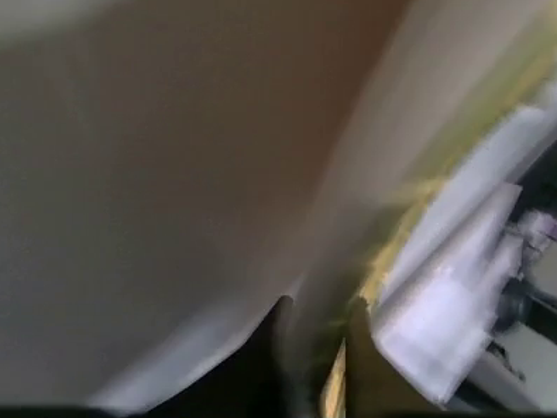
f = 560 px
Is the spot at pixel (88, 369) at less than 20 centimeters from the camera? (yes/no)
yes
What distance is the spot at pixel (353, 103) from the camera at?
In this image, the depth of the spot at pixel (353, 103) is roughly 14 centimeters.
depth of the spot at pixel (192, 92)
Measured from the camera, the spot at pixel (192, 92) is 10 centimeters away.
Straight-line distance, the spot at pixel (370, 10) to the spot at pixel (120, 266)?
A straight line from the spot at pixel (370, 10) to the spot at pixel (120, 266) would be 8 centimeters long.
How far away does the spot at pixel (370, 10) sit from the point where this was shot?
From the lens, the spot at pixel (370, 10) is about 13 centimeters away.
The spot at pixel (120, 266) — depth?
The spot at pixel (120, 266) has a depth from the camera of 10 centimeters.
